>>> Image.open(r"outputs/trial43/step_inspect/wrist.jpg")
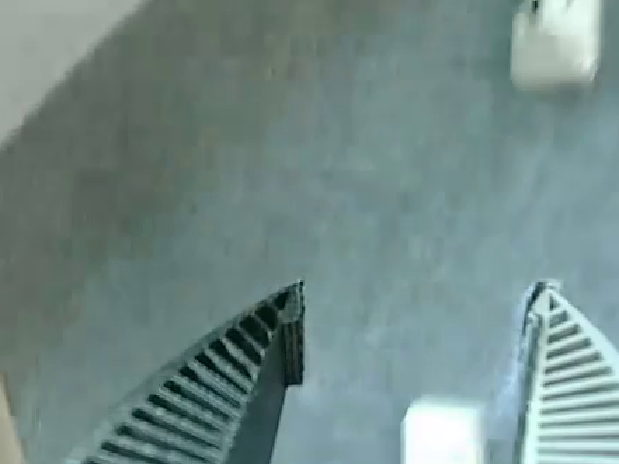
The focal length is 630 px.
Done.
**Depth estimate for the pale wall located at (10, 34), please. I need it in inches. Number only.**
13.8

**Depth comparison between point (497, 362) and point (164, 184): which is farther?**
point (164, 184)

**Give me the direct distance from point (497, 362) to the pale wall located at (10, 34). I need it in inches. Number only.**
12.0

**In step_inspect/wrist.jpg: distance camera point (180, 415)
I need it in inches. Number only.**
3.8

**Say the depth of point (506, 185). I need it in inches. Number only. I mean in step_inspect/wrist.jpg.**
10.3

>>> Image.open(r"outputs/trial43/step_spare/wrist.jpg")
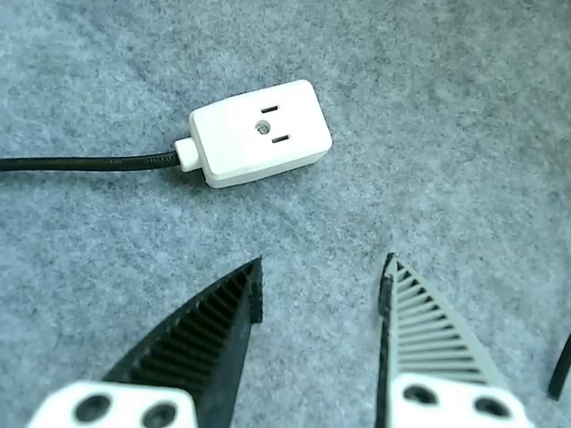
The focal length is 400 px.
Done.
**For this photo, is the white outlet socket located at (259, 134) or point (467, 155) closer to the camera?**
white outlet socket located at (259, 134)

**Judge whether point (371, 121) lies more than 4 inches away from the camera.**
yes

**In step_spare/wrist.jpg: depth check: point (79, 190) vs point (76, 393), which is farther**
point (79, 190)

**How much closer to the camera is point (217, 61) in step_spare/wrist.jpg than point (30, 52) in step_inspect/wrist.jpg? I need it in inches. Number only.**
7.8

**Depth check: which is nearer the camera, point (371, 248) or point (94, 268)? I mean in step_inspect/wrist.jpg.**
point (371, 248)

